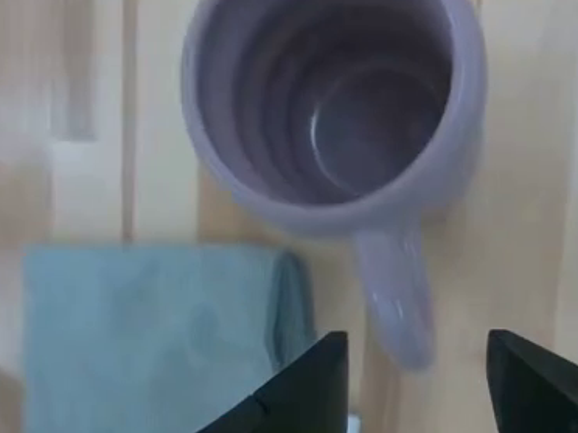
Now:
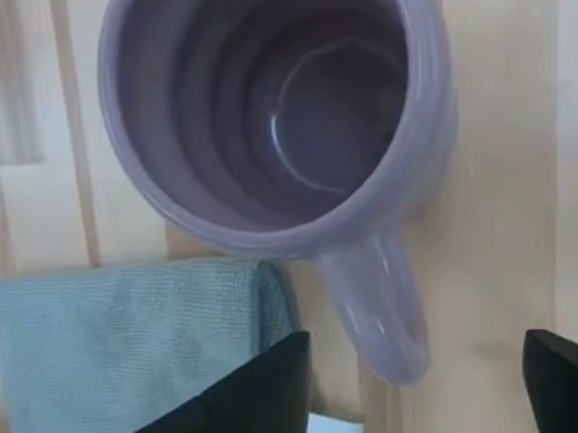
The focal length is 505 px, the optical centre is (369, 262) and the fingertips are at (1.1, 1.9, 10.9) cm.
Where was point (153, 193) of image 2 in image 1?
[215, 162]
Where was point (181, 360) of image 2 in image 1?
[200, 340]
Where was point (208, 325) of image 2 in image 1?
[229, 308]
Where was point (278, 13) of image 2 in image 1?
[334, 26]
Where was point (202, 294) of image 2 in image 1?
[227, 277]
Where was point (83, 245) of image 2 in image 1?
[119, 223]
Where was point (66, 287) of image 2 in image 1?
[97, 259]
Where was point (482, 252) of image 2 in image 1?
[491, 268]
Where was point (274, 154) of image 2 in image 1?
[310, 150]
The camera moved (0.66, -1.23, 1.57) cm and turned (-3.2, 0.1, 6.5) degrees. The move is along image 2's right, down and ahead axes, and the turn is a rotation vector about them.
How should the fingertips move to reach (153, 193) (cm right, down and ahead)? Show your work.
Match in image 1: (215, 162)
Lens distortion: small
With the camera's turn undone = (215, 162) rotated by (3.2, -0.1, -6.5) degrees = (200, 151)
Parallax in x = 200 - 153 = 47 px
Pixels from centre = 200 - 369 = -169 px
Depth = (focal length * move right - pixels from centre * move ahead) / parallax = (505 * 0.66 - (-169) * 1.57) / 47 = (333.3 - (-265.33)) / 47 = 598.63 / 47 = 12.7 cm
Right of the camera = (x - centre x) * depth / focal length = (153 - 369) * 12.7 / 505 = -5.4 cm
Down from the camera = (y - centre y) * depth / focal length = (193 - 262) * 12.7 / 505 = -1.7 cm
From the fingertips = (right, down, depth) - fingertips = (-5.4, -1.7, 12.7) - (1.1, 1.9, 10.9) = (-6.5, -3.6, 1.8) cm
Is that point where the fingertips would close? no
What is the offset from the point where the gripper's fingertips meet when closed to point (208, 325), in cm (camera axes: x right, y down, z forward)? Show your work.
Match in image 1: (229, 308)
Lens distortion: small
With the camera's turn undone = (229, 308) rotated by (3.2, -0.1, -6.5) degrees = (233, 295)
Parallax in y = 295 - 325 = -30 px
Pixels from centre = 295 - 262 = 33 px
Depth = (focal length * move down - pixels from centre * move ahead) / parallax = (505 * (-1.23) - 33 * 1.57) / (-30) = (-621.15 - 51.81) / (-30) = -672.96 / (-30) = 22.4 cm
Right of the camera = (x - centre x) * depth / focal length = (208 - 369) * 22.4 / 505 = -7.1 cm
Down from the camera = (y - centre y) * depth / focal length = (325 - 262) * 22.4 / 505 = 2.8 cm
From the fingertips = (right, down, depth) - fingertips = (-7.1, 2.8, 22.4) - (1.1, 1.9, 10.9) = (-8.2, 0.9, 11.5) cm
Is that point where the fingertips would close? no
